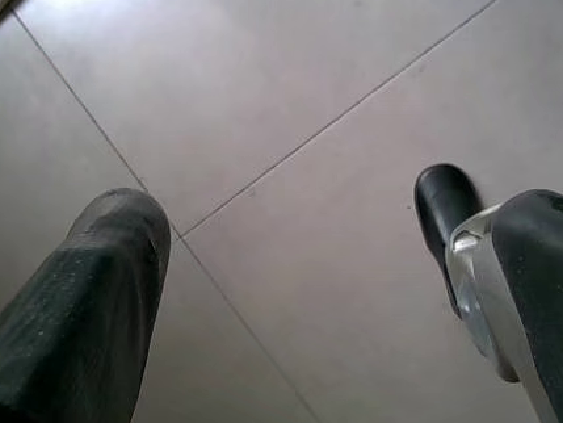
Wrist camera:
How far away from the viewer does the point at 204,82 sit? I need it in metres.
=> 0.662 m
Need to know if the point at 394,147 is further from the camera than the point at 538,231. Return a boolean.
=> True
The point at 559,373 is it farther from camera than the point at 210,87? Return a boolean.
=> False
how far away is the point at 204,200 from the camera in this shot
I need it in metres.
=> 0.690 m
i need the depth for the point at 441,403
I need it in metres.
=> 0.674 m
